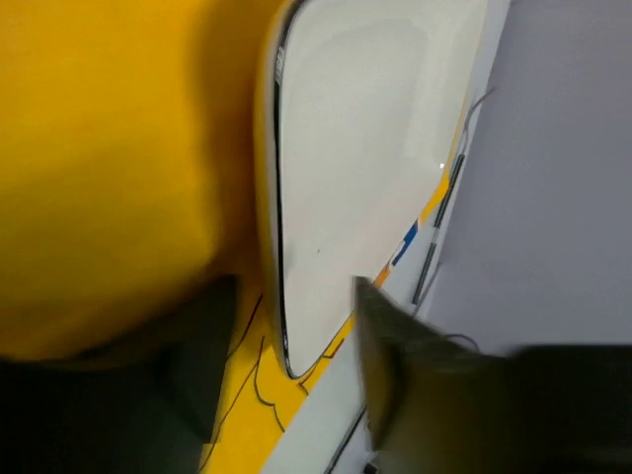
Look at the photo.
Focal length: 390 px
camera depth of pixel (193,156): 11 centimetres
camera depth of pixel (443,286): 92 centimetres
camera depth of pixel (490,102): 65 centimetres
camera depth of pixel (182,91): 10 centimetres
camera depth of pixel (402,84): 21 centimetres
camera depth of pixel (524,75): 61 centimetres
